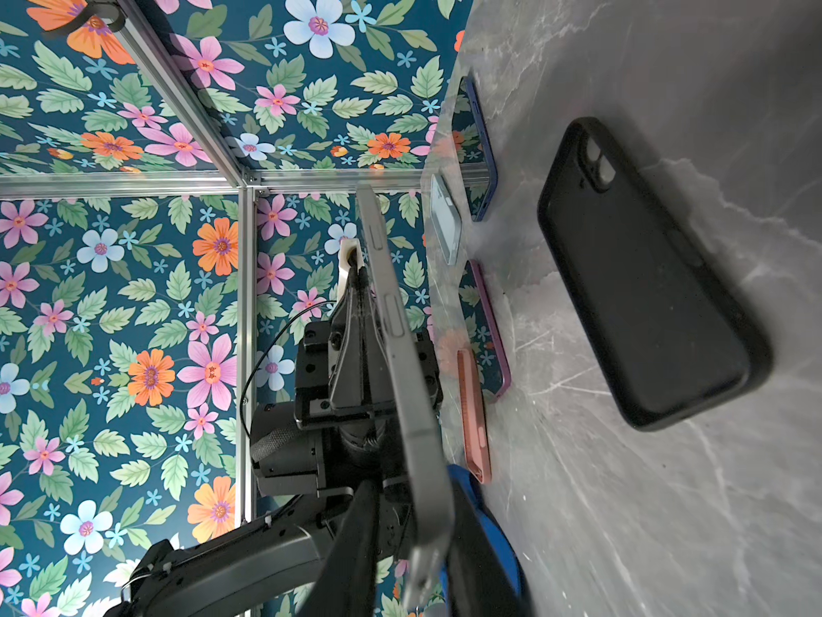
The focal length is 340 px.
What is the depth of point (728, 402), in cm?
13.2
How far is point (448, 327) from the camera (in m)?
0.564
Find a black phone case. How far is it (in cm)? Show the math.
Pixel: (680, 350)
Endpoints: (577, 119), (707, 408)
Apparent size = sqrt((707 - 577)^2 + (408 - 119)^2) = 317 px
Real size: about 15.1 cm
Depth = focal length * real size / apparent size = 340 * 15.1 / 317 = 16.2 cm
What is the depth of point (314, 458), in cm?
27.6
